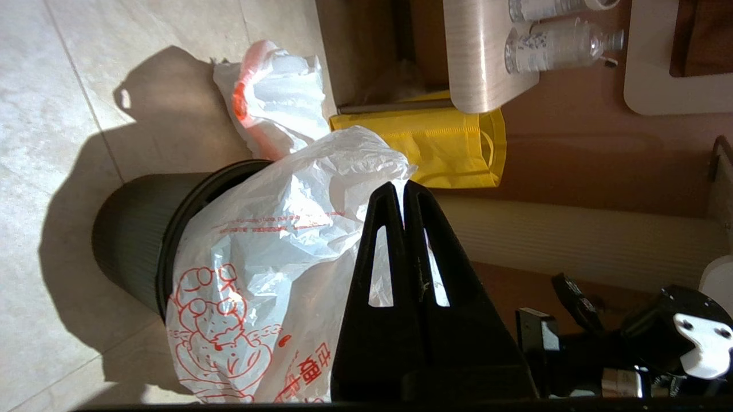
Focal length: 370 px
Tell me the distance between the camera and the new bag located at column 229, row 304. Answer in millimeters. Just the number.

324

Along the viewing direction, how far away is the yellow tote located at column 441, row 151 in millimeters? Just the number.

784

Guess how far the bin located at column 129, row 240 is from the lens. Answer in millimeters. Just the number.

463

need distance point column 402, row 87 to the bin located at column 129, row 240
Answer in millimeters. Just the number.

770

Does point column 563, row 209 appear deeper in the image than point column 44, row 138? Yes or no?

yes

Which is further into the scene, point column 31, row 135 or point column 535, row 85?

point column 535, row 85

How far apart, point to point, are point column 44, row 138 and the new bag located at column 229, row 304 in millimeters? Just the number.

397

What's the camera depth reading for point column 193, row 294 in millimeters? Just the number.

331

